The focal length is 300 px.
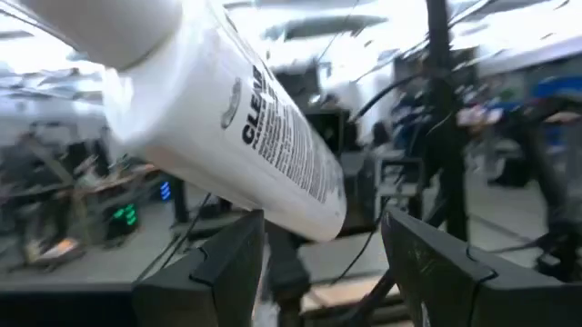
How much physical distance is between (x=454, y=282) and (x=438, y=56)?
568 millimetres

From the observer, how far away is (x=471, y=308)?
6.0 cm

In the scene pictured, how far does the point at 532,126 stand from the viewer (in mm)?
630

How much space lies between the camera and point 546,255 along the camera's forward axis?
0.644 meters

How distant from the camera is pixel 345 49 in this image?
4.386 metres

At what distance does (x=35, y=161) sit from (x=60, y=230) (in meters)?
0.906

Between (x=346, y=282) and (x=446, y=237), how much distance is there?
0.749m

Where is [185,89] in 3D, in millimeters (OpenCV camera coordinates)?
(-30, -21, 81)

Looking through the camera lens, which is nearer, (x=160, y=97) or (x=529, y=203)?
(x=160, y=97)

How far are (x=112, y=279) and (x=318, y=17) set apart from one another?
4.148 meters

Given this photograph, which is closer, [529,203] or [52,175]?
[529,203]

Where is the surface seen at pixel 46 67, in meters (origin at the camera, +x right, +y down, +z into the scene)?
(-3.308, -1.326, 3.908)

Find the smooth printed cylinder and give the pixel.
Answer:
[242, 127]

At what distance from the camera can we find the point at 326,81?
4.555 m

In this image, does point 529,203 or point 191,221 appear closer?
point 191,221

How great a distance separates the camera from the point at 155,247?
362.6 centimetres

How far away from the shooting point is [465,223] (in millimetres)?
578

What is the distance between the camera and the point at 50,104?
152.59 inches
